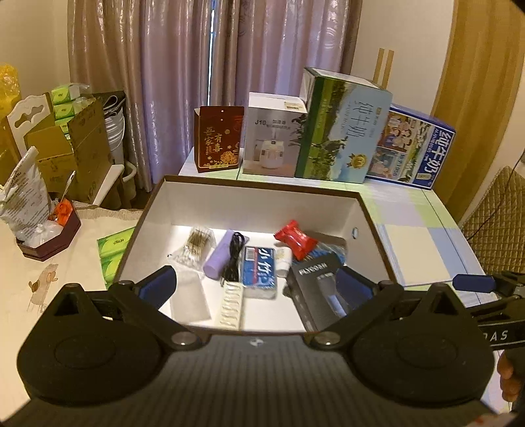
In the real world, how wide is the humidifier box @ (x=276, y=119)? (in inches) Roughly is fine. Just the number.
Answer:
5
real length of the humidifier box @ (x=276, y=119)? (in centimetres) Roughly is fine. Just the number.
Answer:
20
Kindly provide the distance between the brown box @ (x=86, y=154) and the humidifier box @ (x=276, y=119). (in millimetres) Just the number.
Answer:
825
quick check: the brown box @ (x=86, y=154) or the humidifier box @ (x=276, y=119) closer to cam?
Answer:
humidifier box
